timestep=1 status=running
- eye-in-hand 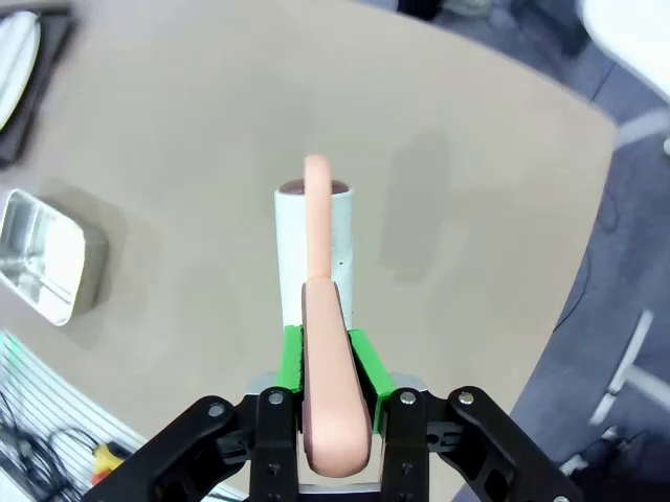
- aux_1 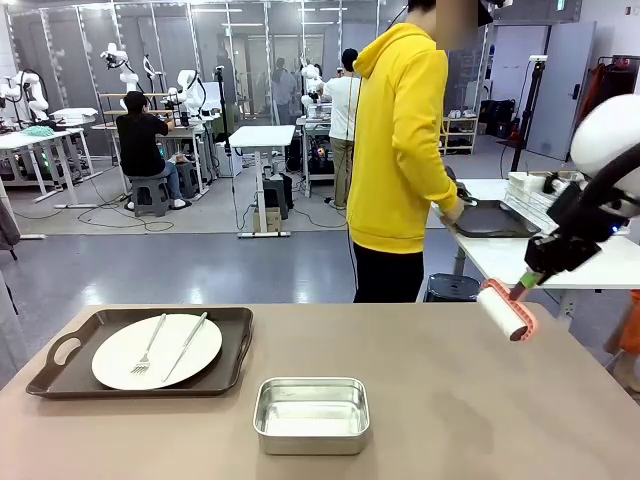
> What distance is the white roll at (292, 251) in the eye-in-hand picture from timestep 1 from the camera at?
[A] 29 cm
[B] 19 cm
B
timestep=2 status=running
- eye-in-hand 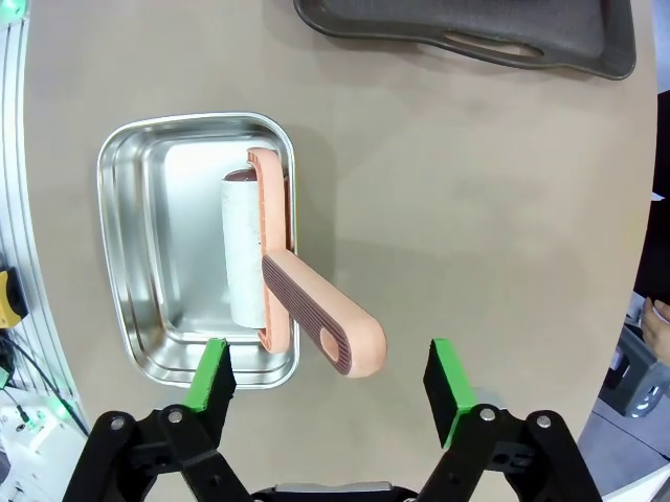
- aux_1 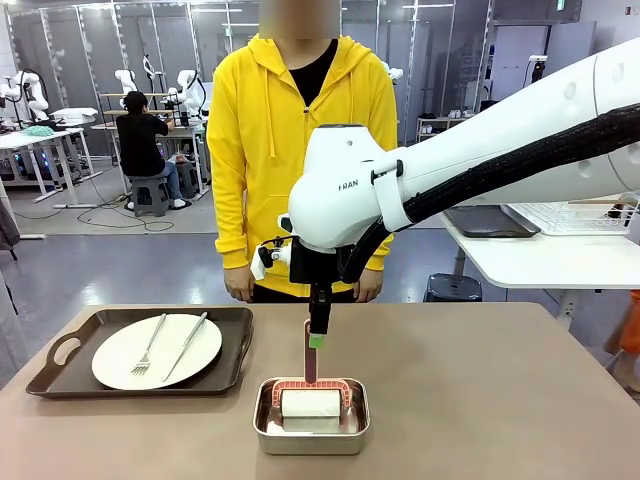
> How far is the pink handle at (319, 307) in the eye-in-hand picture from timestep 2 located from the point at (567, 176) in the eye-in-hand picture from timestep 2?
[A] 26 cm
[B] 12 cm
A
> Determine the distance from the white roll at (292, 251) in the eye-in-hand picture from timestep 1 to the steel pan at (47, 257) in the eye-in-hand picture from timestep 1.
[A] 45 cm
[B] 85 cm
A
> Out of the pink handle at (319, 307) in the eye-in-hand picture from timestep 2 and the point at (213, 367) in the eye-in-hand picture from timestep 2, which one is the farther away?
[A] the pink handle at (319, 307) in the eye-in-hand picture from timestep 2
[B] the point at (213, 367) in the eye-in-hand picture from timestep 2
A
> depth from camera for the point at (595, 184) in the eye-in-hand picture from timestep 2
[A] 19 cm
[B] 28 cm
B
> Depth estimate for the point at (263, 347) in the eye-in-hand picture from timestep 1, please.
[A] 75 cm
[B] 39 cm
B
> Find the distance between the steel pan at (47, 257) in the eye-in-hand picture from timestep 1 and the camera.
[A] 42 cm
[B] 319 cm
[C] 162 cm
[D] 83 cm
A
